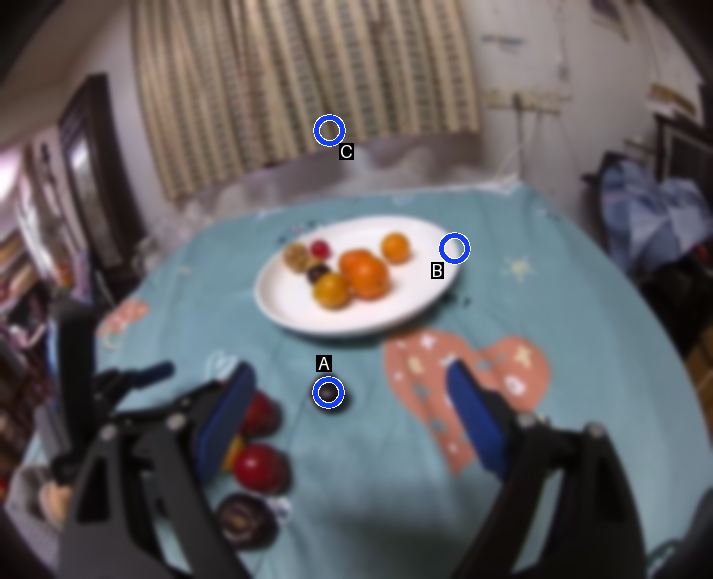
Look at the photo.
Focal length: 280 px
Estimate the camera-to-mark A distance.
20.4 cm
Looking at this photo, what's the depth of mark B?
31.0 cm
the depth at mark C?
85.6 cm
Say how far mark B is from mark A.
21.9 cm
